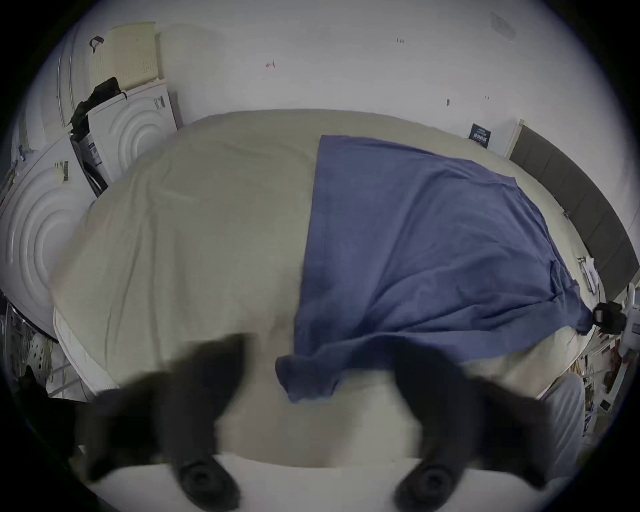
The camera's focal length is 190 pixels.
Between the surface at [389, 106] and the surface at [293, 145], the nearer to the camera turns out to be the surface at [293, 145].
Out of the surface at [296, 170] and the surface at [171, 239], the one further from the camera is the surface at [296, 170].
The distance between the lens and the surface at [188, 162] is 337 mm.
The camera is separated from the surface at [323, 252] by 191 mm.
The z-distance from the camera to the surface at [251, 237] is 200 mm.
